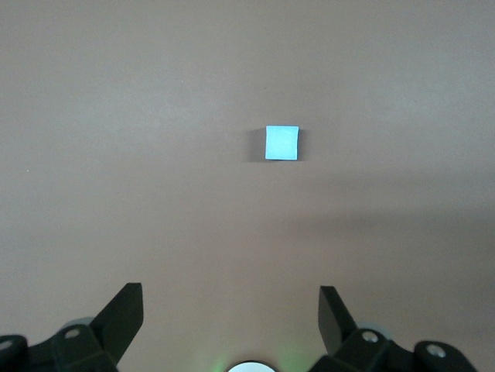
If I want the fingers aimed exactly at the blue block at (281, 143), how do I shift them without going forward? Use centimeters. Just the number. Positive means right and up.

[6.9, 11.2]

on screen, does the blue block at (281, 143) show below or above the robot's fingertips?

above

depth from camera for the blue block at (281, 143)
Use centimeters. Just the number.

56.1

